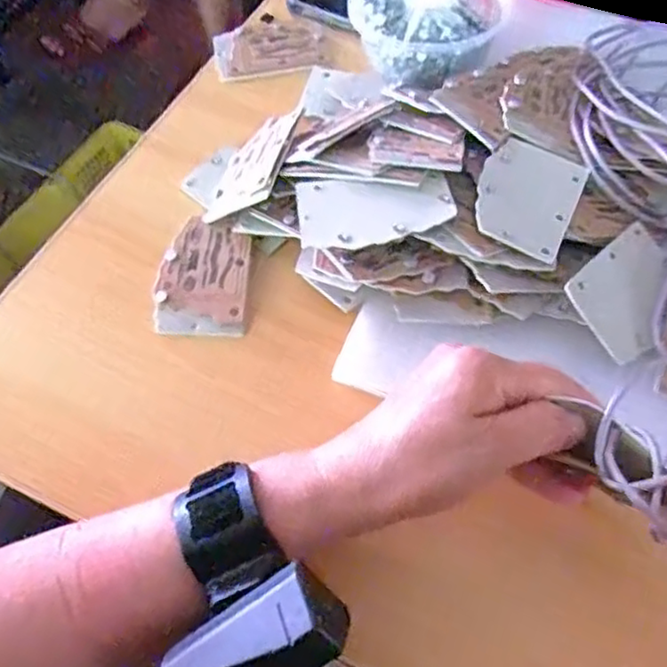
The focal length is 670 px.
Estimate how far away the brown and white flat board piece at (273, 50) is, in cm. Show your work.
Opposite edges: (213, 57), (332, 39)
Physical span ≈ 9.2 cm
Span in pixels = sqrt((332 - 213)^2 + (57 - 39)^2) = 120 px
Depth = focal length * physical span / span in pixels = 670 * 9.2 / 120 = 51.4 cm
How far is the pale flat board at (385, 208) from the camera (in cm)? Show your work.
Opposite edges: (297, 216), (456, 209)
Physical span ≈ 8.7 cm
Span in pixels = sqrt((456 - 297)^2 + (216 - 209)^2) = 159 px
Depth = focal length * physical span / span in pixels = 670 * 8.7 / 159 = 36.7 cm
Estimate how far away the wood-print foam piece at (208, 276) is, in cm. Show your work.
Opposite edges: (198, 216), (198, 335)
Physical span ≈ 7.2 cm
Span in pixels = 335 - 216 = 119 px
Depth = focal length * physical span / span in pixels = 670 * 7.2 / 119 = 40.5 cm
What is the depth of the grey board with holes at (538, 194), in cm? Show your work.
Opposite edges: (544, 150), (506, 245)
Physical span ≈ 5.8 cm
Span in pixels = sqrt((544 - 506)^2 + (245 - 150)^2) = 102 px
Depth = focal length * physical span / span in pixels = 670 * 5.8 / 102 = 38.1 cm
